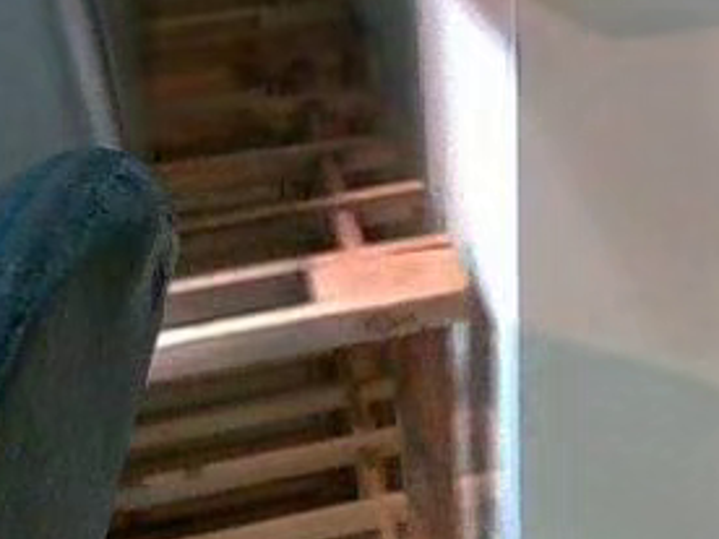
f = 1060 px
For this image, is the camera closer to the point at 501,11 or not, when compared with the point at 649,438?
Answer: Yes.
Looking at this photo, what's the depth of the point at 574,318 in centimeters?
Answer: Approximately 33.4 centimetres.
Compute the depth of the point at 524,399 in camera coordinates. (in centimeters)
Answer: Approximately 35.3 centimetres.
Quick one: depth of the point at 204,305 in centimeters?
Answer: Approximately 37.8 centimetres.
the depth at the point at 264,358 in centimeters?
Answer: Approximately 37.5 centimetres.
i need the depth for the point at 704,92
(in centimeters)
Answer: Approximately 28.3 centimetres.
What distance separates the point at 649,438 from the point at 264,358 in centimeters?
Answer: Approximately 13.7 centimetres.
